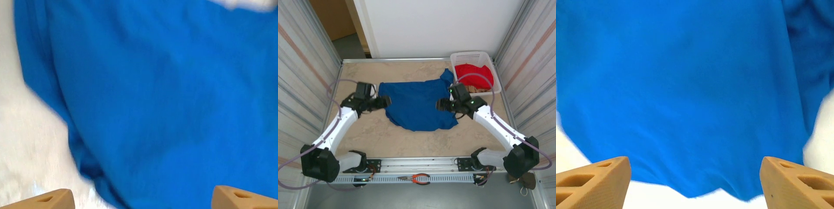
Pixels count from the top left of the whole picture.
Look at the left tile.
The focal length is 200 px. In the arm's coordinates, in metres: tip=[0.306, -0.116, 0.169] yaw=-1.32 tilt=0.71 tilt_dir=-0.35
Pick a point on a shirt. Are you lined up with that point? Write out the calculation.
Shirt: pixel (172, 103)
Where the gripper would land if lowered straight down: (85, 166)
Error right in the picture: about 0.110 m
Error up in the picture: about 0.079 m
Picture right, in the arm's axes = (cos(yaw), sin(yaw)) = (cos(-1.32), sin(-1.32)) = (0.248, -0.969)
Picture up, in the arm's axes = (-sin(yaw), cos(yaw)) = (0.969, 0.248)
Move = error right * picture right + error up * picture up = 0.110 * (0.248, -0.969) + 0.079 * (0.969, 0.248) = (0.104, -0.087) m
New position = tip + move = (0.306, -0.116) + (0.104, -0.087) = (0.410, -0.203) m
Distance to move = sqrt(0.104^2 + (-0.087)^2) = 0.136 m
Lined up (within 0.02 m)? 0.136 >= 0.02, so no
